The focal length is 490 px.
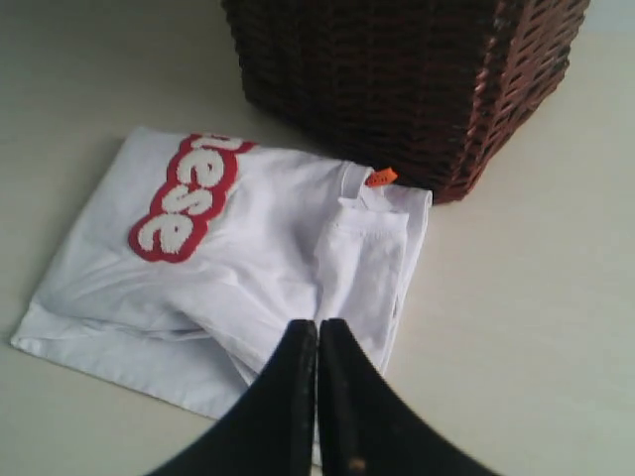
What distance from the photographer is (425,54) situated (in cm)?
33.5

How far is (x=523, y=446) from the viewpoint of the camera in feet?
1.058

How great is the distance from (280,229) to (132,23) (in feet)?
1.452

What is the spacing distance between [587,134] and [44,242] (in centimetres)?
53.1

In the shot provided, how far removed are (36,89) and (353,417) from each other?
67.1 centimetres

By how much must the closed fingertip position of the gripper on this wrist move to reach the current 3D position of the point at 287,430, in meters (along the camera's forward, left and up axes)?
(-0.048, 0.006, 0.003)

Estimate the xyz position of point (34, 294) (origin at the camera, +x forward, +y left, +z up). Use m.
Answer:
(0.425, 0.242, -0.064)

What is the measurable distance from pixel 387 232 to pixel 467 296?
0.083m

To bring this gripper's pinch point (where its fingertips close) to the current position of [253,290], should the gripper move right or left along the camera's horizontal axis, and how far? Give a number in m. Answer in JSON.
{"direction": "left", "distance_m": 0.050}

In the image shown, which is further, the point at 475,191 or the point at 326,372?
the point at 475,191

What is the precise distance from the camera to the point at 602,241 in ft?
1.336

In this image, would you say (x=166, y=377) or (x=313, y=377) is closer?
(x=313, y=377)

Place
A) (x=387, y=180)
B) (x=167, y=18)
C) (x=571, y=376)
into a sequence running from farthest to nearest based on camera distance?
1. (x=167, y=18)
2. (x=387, y=180)
3. (x=571, y=376)

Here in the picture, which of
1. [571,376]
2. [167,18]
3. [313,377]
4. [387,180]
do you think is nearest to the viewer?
[313,377]

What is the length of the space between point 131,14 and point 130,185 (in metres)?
0.371

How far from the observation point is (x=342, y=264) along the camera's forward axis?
0.384 meters

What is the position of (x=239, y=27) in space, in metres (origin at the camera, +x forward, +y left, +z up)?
(0.445, 0.069, 0.174)

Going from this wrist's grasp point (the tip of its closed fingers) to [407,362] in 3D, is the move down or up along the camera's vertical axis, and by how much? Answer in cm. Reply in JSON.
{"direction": "down", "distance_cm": 7.2}

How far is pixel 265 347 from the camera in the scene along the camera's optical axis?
0.355 metres

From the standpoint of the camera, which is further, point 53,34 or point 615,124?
point 53,34

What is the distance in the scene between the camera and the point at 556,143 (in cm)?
47.7

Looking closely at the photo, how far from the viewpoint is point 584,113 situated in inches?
19.55

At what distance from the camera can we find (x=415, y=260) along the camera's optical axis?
413mm

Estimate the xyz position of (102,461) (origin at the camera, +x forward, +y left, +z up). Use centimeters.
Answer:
(34.2, 14.8, -16.8)

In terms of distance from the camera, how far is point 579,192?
0.439 m

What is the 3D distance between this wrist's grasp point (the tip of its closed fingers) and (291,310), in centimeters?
26.8

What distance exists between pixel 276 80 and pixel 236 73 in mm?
140
